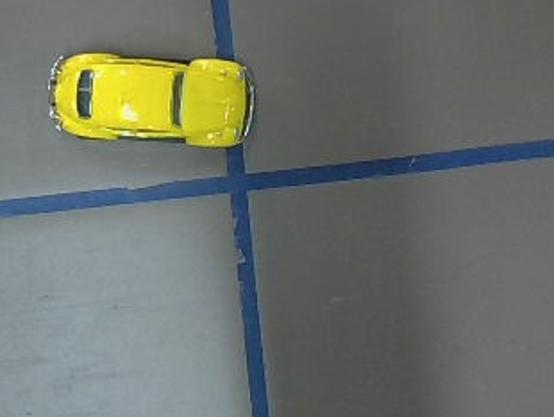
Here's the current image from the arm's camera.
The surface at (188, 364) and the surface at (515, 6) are 27.5 cm apart.
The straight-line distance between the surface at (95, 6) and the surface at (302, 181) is 15.4 cm.
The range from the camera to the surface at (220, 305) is 48.3 cm.
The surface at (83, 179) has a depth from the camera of 47.0 cm.
